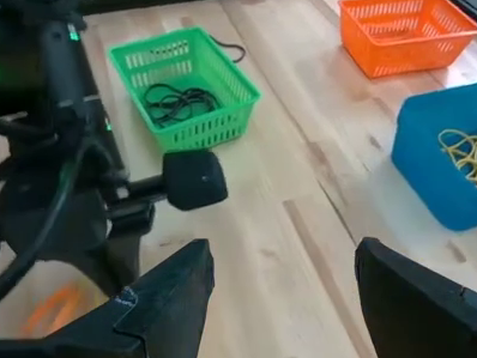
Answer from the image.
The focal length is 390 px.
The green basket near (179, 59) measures 0.120 m across.
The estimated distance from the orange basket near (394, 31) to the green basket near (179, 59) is 0.316 m.
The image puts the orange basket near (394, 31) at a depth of 0.562 m.
